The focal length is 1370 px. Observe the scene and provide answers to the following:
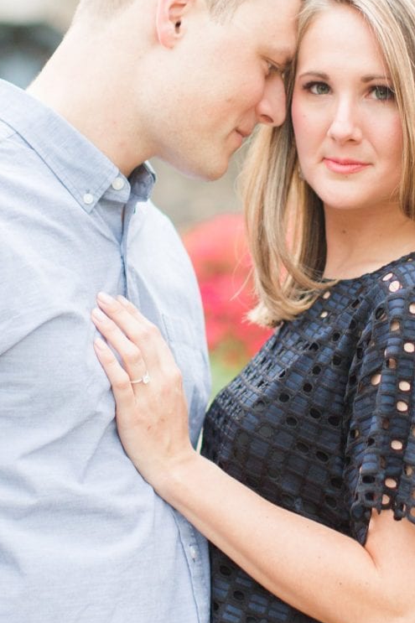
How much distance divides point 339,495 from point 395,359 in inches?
8.7

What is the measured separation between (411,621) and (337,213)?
0.66m

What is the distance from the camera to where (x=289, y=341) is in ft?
6.43

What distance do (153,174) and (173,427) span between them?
18.3 inches

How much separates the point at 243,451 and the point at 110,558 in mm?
283

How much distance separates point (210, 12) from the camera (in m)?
1.89

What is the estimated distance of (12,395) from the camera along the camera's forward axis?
5.51ft

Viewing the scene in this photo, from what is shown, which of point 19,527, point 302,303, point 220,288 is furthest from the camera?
point 220,288

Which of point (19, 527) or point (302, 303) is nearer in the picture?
point (19, 527)

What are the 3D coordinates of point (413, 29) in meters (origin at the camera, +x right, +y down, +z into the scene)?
(0.28, -0.39, 1.89)

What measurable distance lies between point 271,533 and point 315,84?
2.16ft

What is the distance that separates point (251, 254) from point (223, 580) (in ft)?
1.75

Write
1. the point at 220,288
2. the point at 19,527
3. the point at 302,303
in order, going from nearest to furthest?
1. the point at 19,527
2. the point at 302,303
3. the point at 220,288

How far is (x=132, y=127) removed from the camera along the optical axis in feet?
6.25

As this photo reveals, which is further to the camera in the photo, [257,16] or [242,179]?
[242,179]

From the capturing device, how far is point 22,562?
1660 mm

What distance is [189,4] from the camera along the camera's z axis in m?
1.88

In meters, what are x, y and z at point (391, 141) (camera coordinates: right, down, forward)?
(0.26, -0.24, 1.93)

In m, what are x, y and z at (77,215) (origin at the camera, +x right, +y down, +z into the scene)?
(-0.17, -0.13, 1.81)

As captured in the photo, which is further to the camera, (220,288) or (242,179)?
(220,288)

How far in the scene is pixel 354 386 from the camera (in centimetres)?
182

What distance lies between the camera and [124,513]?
1751 millimetres

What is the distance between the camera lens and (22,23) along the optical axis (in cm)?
1261
